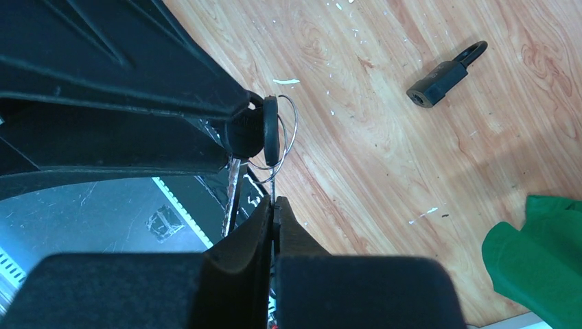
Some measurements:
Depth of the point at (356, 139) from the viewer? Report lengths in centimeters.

Roughly 38.8 centimeters.

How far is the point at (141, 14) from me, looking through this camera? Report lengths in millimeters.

Roughly 97 millimeters.

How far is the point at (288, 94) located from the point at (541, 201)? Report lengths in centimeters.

Roughly 34.5 centimeters.

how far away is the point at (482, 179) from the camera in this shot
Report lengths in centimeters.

Roughly 38.2 centimeters.

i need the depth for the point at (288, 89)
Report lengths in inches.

Roughly 15.0 inches.

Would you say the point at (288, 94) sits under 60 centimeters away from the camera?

Yes.

